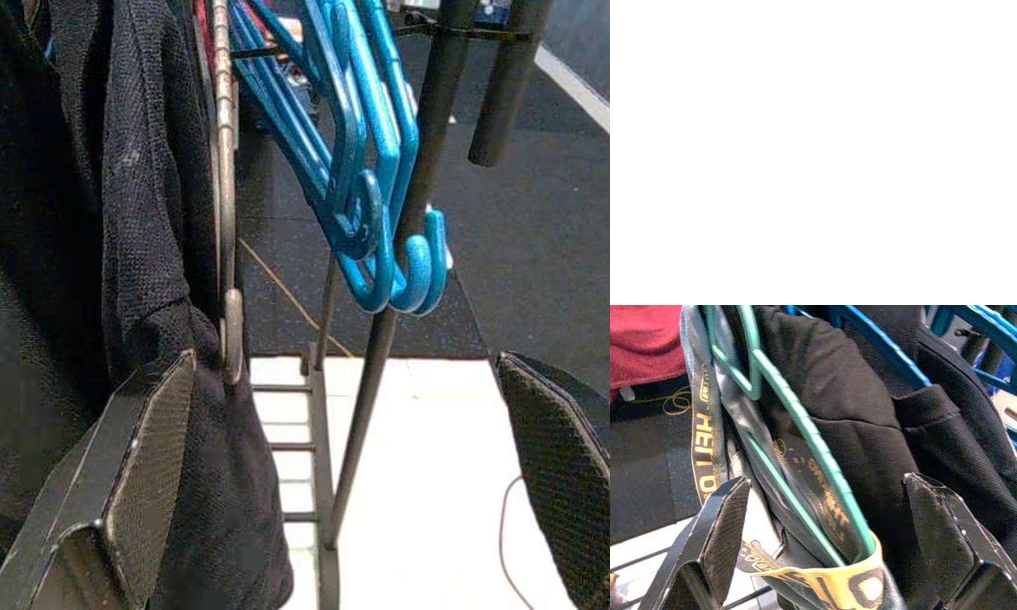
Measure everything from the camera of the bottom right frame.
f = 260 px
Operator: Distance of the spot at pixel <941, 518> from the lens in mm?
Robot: About 81 millimetres from the camera.
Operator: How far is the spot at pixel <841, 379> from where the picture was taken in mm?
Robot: The spot at pixel <841, 379> sits about 124 millimetres away.
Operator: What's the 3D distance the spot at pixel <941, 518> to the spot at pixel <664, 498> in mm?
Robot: Approximately 1012 millimetres.
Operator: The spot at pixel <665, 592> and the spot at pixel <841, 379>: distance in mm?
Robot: roughly 104 millimetres
